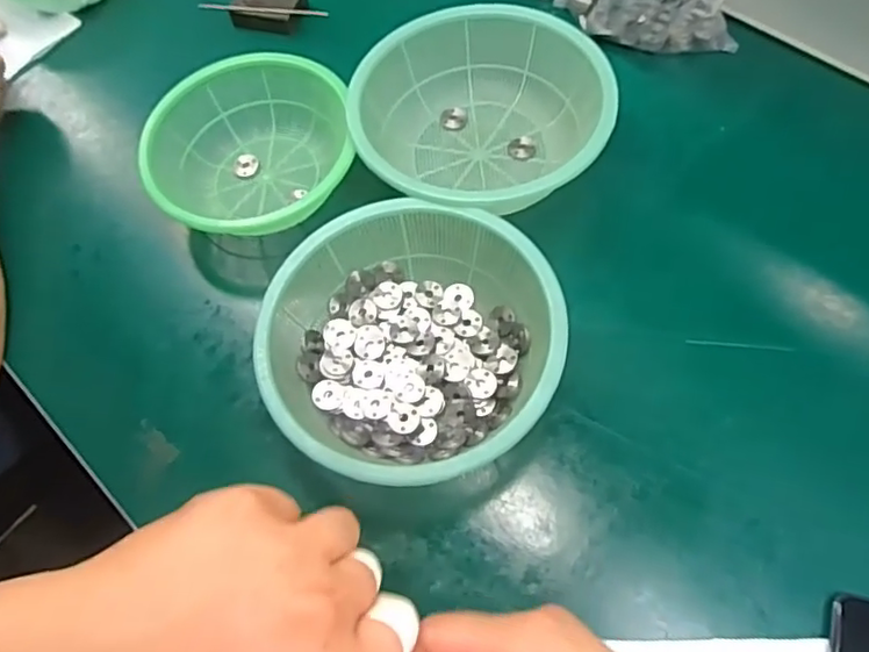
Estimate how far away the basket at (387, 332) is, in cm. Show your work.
Endpoints: (253, 343), (568, 343)
True span ~ 20.1 cm
Span in the image = 568 - 253 = 315 px
Focal length ~ 670 px
Depth = focal length * true span / span in the image = 670 * 20.1 / 315 = 42.8 cm
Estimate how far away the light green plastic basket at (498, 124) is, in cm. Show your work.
Endpoints: (345, 110), (619, 110)
True span ~ 20.3 cm
Span in the image = 619 - 345 = 274 px
Depth = focal length * true span / span in the image = 670 * 20.3 / 274 = 49.6 cm
